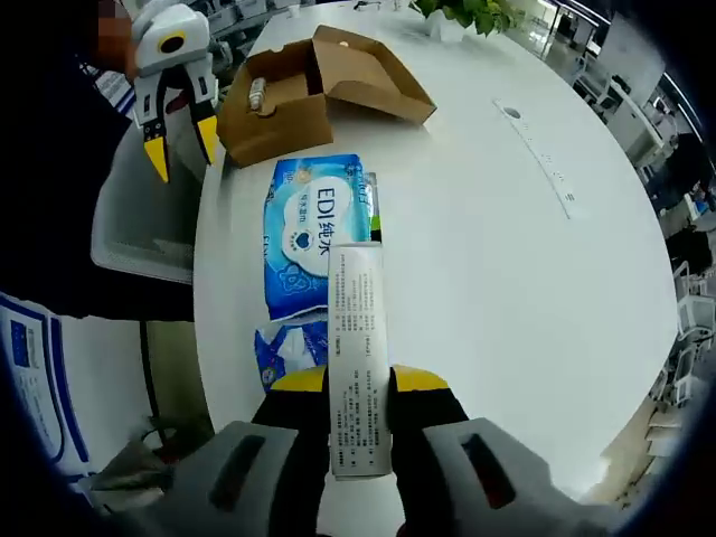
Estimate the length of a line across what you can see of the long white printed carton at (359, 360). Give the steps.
Physical size ≈ 2.6 cm
Edges: (327, 361), (387, 360)
Size in pixels = sqrt((387 - 327)^2 + (361 - 360)^2) = 60 px
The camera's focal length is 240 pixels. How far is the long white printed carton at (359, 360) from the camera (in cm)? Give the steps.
Depth = focal length * physical size / size in pixels = 240 * 2.6 / 60 = 10.4 cm
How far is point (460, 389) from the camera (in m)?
0.21
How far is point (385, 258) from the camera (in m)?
0.26
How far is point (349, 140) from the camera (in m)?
0.32
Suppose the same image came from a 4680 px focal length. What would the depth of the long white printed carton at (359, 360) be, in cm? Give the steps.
Depth = focal length * physical size / size in pixels = 4680 * 2.6 / 60 = 202.8 cm
